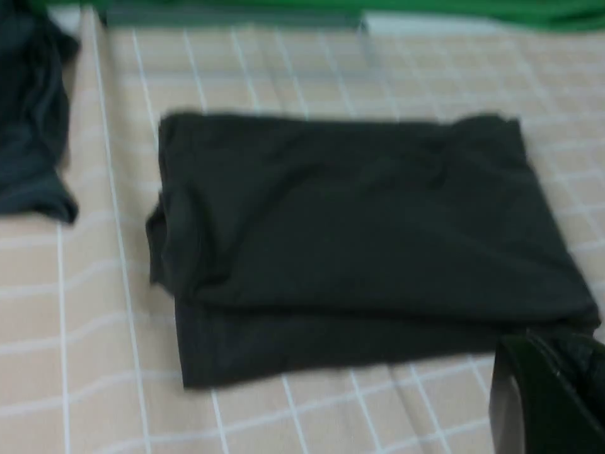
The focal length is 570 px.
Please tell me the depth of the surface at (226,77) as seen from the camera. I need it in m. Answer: 0.545 metres.
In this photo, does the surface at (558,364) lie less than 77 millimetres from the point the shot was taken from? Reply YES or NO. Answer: NO.
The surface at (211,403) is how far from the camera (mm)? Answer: 365 millimetres.
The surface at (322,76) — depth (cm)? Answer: 57.5 centimetres.
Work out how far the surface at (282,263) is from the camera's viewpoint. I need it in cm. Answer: 39.7 centimetres.
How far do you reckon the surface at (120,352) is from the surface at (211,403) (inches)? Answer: 2.6 inches.
